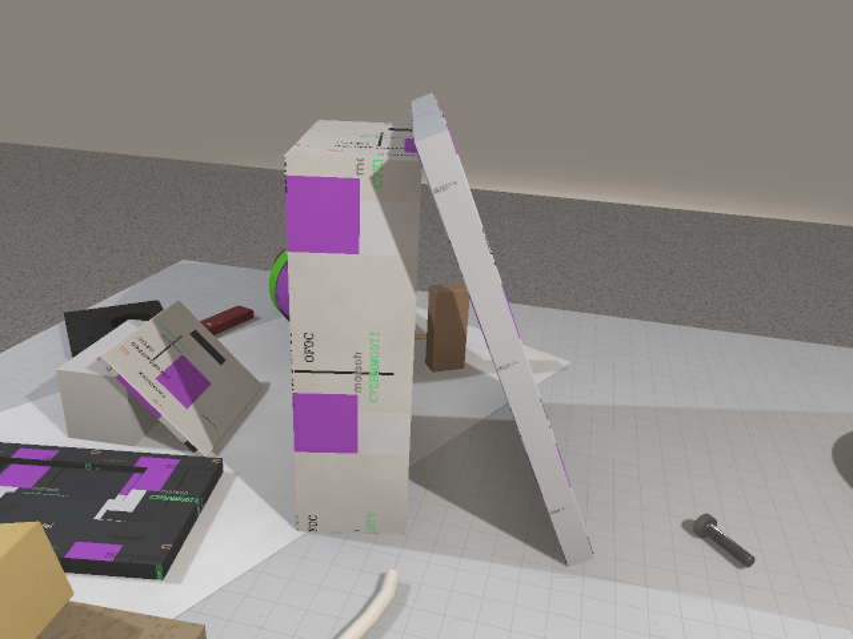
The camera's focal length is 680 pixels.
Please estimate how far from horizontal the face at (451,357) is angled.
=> Approximately 90 degrees
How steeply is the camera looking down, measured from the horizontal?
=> Approximately 23 degrees
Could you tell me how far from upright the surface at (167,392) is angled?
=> Approximately 44 degrees
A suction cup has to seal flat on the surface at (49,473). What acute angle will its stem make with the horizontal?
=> Approximately 88 degrees
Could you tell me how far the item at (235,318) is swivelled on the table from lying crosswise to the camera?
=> Approximately 60 degrees
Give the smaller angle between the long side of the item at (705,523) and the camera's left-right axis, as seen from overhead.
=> Approximately 64 degrees
